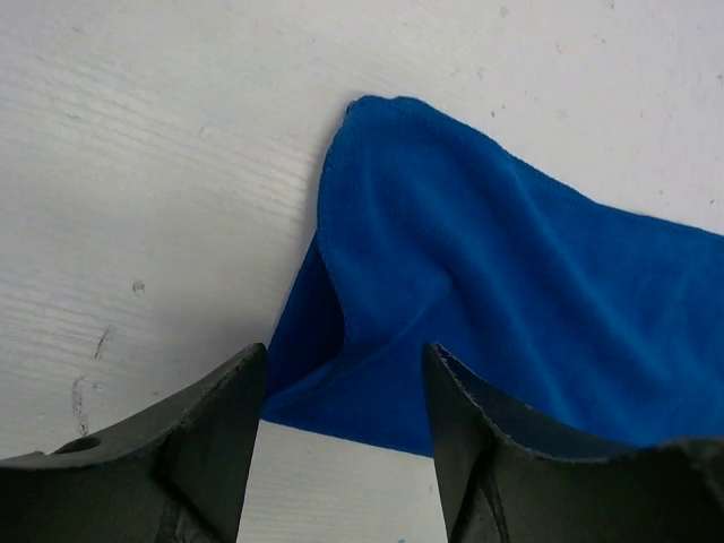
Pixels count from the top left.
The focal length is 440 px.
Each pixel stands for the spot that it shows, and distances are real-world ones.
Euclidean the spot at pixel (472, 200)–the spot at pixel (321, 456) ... 130 millimetres
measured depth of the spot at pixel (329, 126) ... 174 millimetres
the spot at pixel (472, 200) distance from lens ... 197 millimetres
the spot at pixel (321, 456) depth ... 188 millimetres
